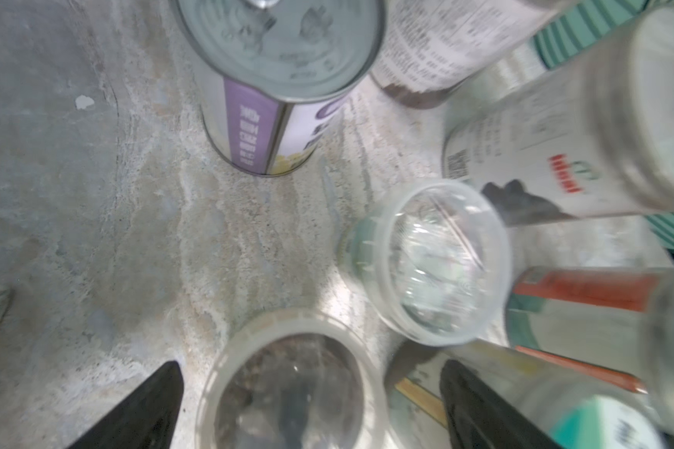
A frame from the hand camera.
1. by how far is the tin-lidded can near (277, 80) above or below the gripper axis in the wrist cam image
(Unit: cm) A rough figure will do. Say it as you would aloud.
nine centimetres up
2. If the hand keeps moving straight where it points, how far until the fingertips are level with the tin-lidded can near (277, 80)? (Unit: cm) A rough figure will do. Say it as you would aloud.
three centimetres
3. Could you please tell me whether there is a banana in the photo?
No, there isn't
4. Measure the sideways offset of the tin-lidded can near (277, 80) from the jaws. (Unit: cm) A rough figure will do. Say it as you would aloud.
one centimetre left
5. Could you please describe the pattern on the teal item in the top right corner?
Stripes
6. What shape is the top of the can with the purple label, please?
Round
